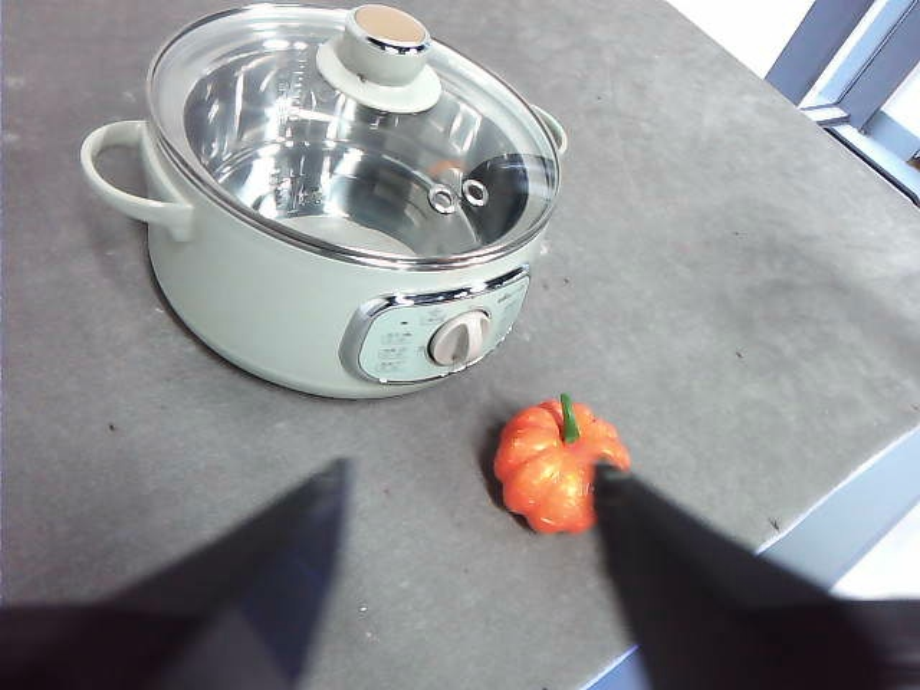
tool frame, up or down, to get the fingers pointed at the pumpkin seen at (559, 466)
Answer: The gripper should go down.
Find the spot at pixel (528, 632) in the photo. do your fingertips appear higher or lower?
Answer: In the photo, the fingertips appear higher than the spot at pixel (528, 632).
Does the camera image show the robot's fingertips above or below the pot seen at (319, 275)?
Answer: The robot's fingertips appear below the pot seen at (319, 275) in the camera image.
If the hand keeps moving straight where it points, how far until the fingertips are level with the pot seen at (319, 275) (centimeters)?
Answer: Something like 20.0 centimeters.
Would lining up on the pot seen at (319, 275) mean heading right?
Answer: No.
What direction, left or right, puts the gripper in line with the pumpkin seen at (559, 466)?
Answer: For the pumpkin seen at (559, 466), it's right.
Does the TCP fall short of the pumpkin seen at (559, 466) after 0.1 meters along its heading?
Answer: Yes.
